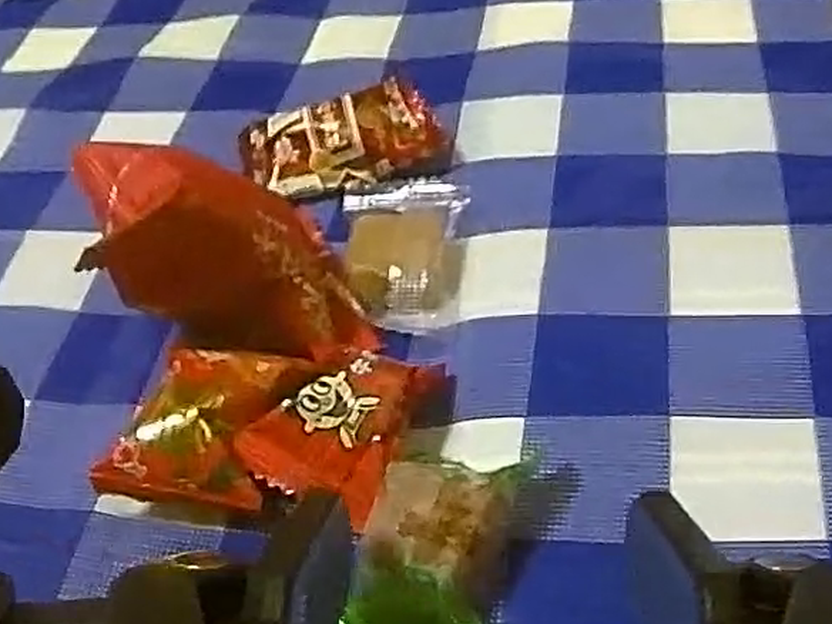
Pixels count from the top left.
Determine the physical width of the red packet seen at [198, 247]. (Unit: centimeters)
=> The red packet seen at [198, 247] is roughly 3 centimeters across.
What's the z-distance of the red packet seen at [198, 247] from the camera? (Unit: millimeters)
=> Relative to the camera, the red packet seen at [198, 247] sits at a depth of 203 millimeters.
